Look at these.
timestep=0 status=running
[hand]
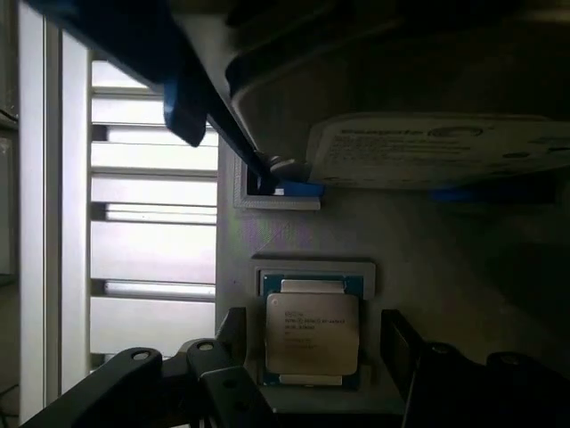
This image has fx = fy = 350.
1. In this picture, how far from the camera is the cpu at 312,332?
Roughly 158 mm from the viewpoint.
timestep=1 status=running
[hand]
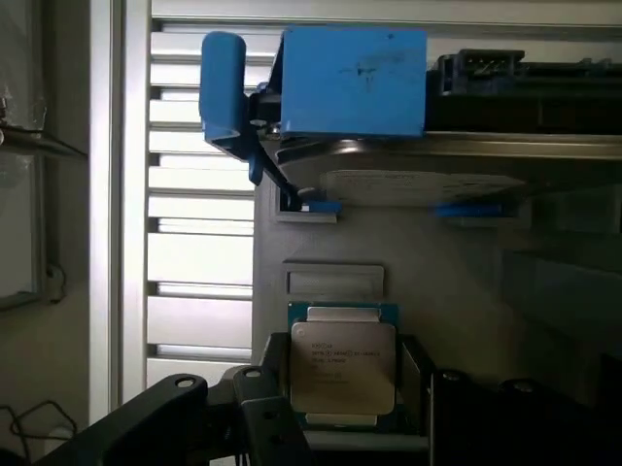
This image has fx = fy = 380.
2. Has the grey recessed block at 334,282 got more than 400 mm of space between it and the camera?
no
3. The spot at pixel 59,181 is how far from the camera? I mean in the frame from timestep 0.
About 182 mm from the camera.
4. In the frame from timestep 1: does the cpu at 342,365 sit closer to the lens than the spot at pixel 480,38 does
yes
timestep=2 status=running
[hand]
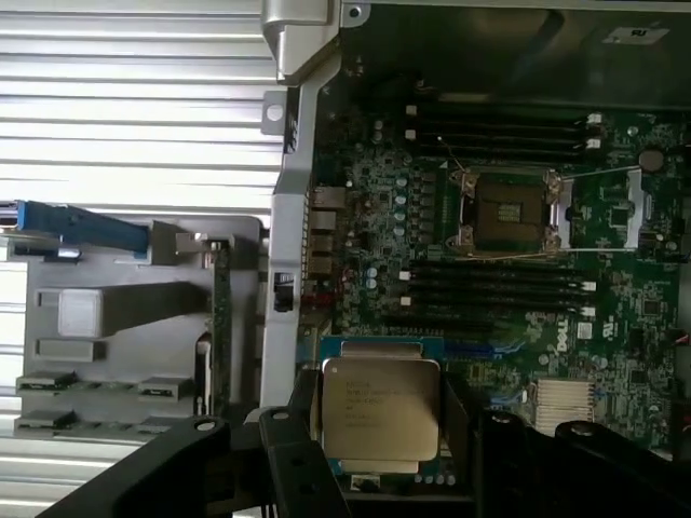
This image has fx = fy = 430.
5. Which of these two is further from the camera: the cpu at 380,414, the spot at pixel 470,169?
It's the spot at pixel 470,169.
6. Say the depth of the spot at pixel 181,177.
About 395 mm.
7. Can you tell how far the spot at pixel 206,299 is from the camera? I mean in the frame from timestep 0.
The depth is 180 mm.
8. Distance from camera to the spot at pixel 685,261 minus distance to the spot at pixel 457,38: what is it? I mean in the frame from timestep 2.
Just about 86 mm.
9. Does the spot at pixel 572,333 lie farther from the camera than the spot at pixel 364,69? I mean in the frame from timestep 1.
yes
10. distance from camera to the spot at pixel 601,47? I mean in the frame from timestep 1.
About 219 mm.
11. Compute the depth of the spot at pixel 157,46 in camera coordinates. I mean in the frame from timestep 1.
Somewhere near 229 mm.
